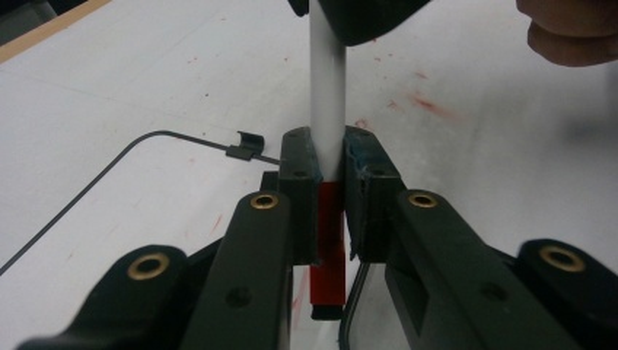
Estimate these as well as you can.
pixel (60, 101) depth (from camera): 24.7 cm.
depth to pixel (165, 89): 24.3 cm.
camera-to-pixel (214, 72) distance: 25.2 cm.
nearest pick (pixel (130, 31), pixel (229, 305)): Pixel (229, 305).
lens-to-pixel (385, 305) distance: 12.7 cm.
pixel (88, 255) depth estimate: 15.2 cm.
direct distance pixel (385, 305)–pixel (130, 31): 34.4 cm.
